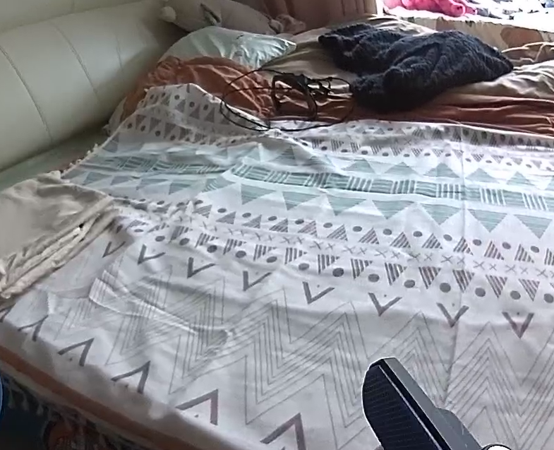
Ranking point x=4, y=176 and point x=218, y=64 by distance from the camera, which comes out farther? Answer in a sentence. Of point x=4, y=176 and point x=218, y=64, the more remote from the camera is point x=218, y=64.
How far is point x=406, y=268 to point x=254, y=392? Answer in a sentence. In the real scene, point x=406, y=268 and point x=254, y=392 are separated by 25.1 centimeters, point to point.
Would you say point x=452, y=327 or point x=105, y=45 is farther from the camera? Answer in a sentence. Between point x=452, y=327 and point x=105, y=45, the object deeper in the scene is point x=105, y=45.
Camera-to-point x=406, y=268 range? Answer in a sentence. In this image, the depth of point x=406, y=268 is roughly 52.1 centimeters.
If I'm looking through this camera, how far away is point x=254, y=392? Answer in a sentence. The camera's distance to point x=254, y=392 comes out to 37.6 centimeters.
